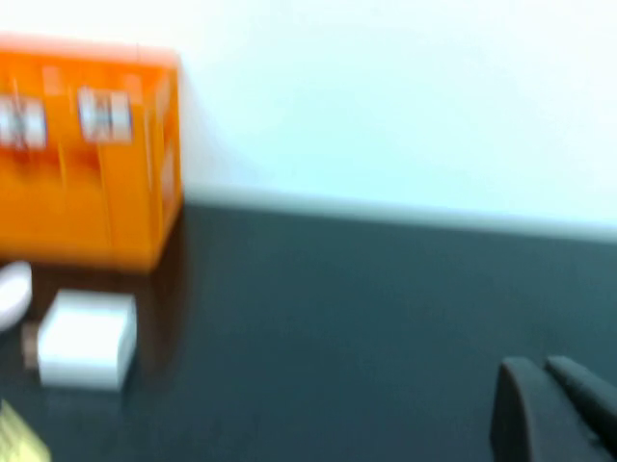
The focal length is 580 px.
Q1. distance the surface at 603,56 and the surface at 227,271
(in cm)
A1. 41.6 cm

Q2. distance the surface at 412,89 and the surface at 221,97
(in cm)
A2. 19.3 cm

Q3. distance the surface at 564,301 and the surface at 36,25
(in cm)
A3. 56.5 cm

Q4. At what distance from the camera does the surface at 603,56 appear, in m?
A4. 0.569 m

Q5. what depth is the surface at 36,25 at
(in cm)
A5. 55.8 cm

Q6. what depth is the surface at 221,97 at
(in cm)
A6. 59.5 cm

